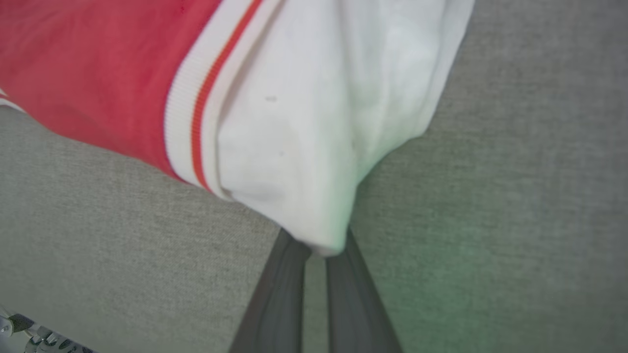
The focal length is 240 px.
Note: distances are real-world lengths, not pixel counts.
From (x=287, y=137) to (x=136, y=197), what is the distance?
98mm

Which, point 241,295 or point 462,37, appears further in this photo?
point 241,295

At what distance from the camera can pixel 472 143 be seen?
8.4 cm

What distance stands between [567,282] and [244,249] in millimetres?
121

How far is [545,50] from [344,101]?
0.256ft

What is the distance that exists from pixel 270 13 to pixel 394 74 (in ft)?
0.128

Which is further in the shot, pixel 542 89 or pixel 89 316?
pixel 89 316

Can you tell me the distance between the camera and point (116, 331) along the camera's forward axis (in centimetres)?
12.8

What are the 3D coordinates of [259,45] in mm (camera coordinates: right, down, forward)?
(-13, -32, 60)

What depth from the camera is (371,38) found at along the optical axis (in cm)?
6.9

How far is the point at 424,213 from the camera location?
0.088m

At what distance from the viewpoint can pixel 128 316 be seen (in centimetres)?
12.3

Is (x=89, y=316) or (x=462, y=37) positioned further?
(x=89, y=316)

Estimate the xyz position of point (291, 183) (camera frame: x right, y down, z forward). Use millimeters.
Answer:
(-6, 3, 68)

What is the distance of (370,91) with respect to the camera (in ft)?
0.233

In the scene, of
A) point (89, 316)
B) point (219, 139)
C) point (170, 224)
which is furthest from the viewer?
point (89, 316)

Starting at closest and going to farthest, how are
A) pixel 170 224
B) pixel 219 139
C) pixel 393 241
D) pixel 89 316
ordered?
pixel 219 139 < pixel 393 241 < pixel 170 224 < pixel 89 316

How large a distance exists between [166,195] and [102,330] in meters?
0.098

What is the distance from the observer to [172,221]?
111mm

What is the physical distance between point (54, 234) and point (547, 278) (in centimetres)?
23.6

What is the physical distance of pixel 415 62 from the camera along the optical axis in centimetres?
7.3

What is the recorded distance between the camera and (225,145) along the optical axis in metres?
0.065

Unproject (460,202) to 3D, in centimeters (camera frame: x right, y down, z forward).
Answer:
(5.3, 1.0, 8.5)
